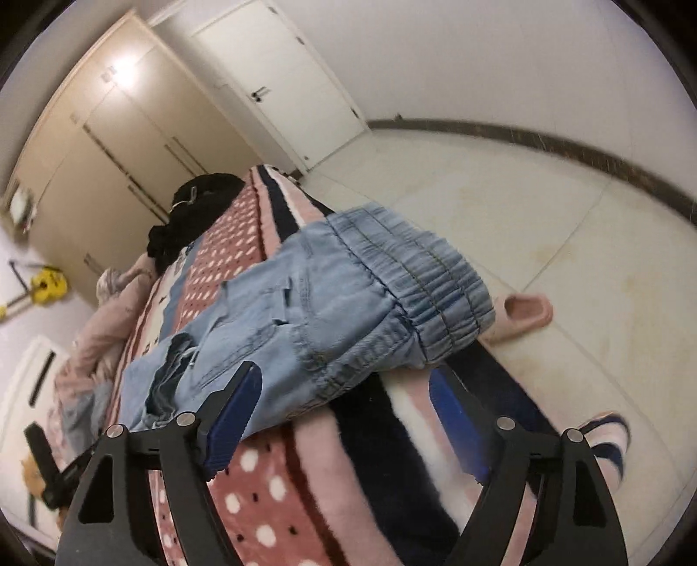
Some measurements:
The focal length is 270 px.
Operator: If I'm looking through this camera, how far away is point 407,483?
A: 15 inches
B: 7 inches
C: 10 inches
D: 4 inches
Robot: D: 4 inches
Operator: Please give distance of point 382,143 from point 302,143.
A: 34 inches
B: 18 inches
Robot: A: 34 inches
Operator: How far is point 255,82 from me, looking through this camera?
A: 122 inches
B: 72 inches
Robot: B: 72 inches
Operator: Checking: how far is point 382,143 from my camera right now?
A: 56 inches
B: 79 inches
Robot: B: 79 inches
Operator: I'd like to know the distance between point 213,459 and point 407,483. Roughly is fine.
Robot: 4 inches
